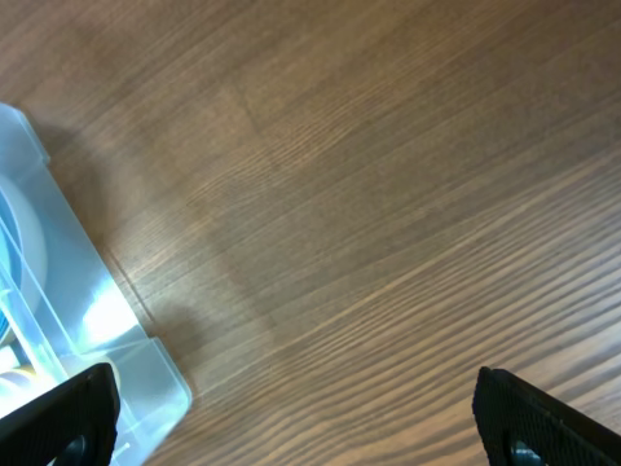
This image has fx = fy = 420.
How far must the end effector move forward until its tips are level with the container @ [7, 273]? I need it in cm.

~15.4 centimeters

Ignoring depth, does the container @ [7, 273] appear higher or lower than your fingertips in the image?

higher

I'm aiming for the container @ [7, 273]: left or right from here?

left

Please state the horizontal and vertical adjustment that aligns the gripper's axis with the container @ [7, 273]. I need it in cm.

left by 18.9 centimeters, down by 6.1 centimeters

